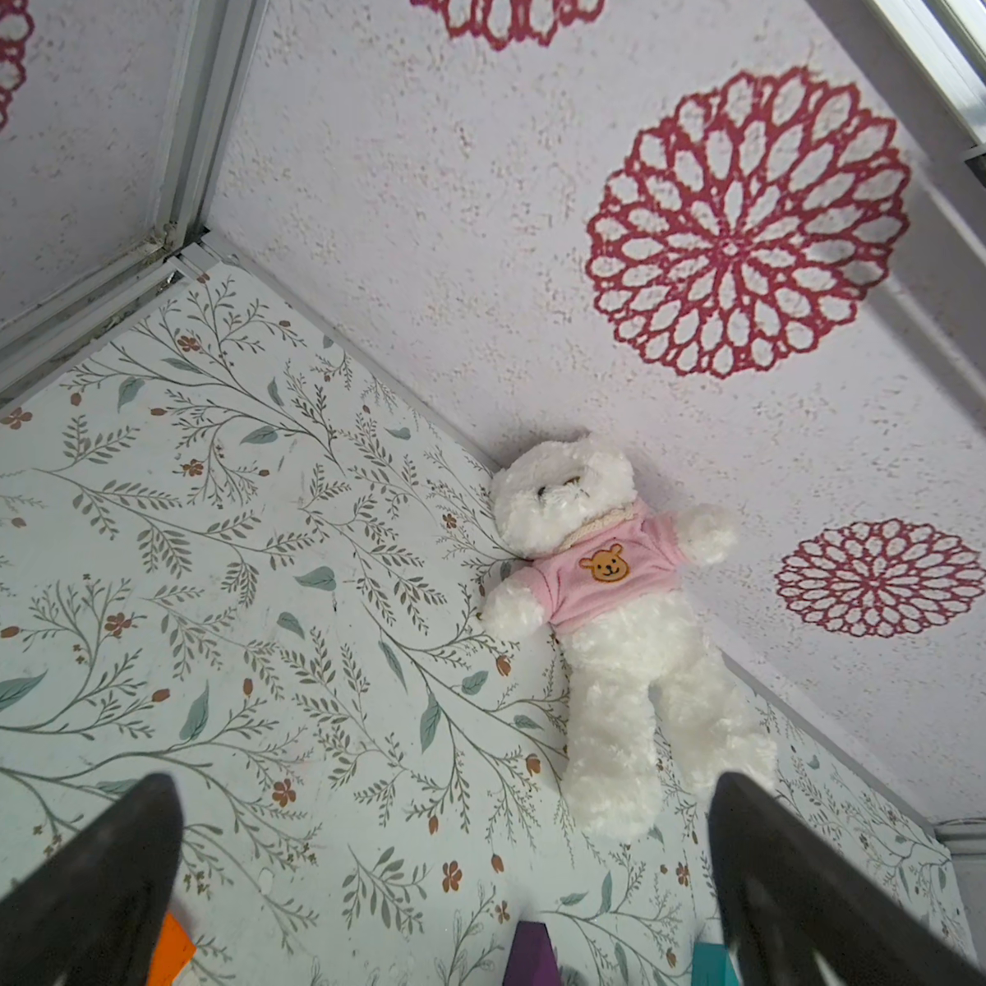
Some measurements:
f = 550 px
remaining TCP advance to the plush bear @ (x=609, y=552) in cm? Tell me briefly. Still 33.3 cm.
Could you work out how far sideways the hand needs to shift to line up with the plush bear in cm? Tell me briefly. From here, 13.2 cm to the right.
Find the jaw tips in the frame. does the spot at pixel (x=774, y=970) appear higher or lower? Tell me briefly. In the frame, the spot at pixel (x=774, y=970) appears lower than the jaw tips.
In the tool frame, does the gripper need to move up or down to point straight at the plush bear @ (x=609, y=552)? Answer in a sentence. You'd move down.
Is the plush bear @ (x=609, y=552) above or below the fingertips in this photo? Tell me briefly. The plush bear @ (x=609, y=552) appears above the fingertips in the photo.
